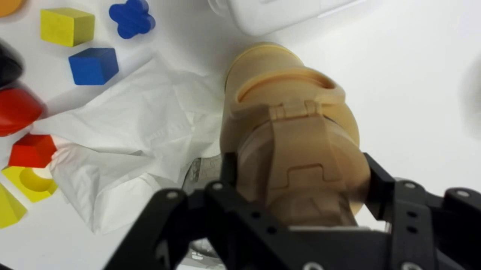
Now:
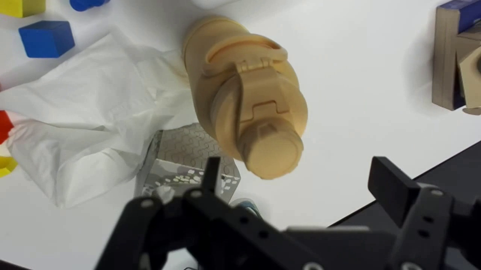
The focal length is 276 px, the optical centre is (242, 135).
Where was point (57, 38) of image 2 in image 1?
[104, 66]
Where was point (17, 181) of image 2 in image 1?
[56, 203]
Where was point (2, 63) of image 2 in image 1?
[50, 89]
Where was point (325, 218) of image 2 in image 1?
hidden
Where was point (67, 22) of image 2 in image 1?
[112, 49]
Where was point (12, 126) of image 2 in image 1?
[55, 149]
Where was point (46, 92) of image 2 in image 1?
[89, 118]
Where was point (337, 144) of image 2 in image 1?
hidden
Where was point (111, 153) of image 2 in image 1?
[148, 178]
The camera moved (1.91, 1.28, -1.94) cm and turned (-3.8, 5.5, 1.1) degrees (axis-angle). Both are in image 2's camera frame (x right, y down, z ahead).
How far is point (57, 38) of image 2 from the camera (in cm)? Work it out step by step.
In image 1: (104, 66)
Lens distortion: small
Without the rotation = (104, 66) rotated by (3.8, -5.5, -1.1) degrees = (64, 45)
Disparity in x = 64 - 57 = 7 px, too small to triangulate
Estimated depth ≈ 29.9 cm
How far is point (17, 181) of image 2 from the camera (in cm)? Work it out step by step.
In image 1: (56, 203)
Lens distortion: small
Without the rotation = (56, 203) rotated by (3.8, -5.5, -1.1) degrees = (19, 192)
Disparity in y = 192 - 181 = 11 px
Pixels from centre = 192 - 135 = 57 px
Depth = (focal length * move down - pixels from centre * move ahead) / disparity = (276 * 1.28 - 57 * (-1.94)) / 11 = (353.28 - (-110.58)) / 11 = 463.86 / 11 = 42.2 cm
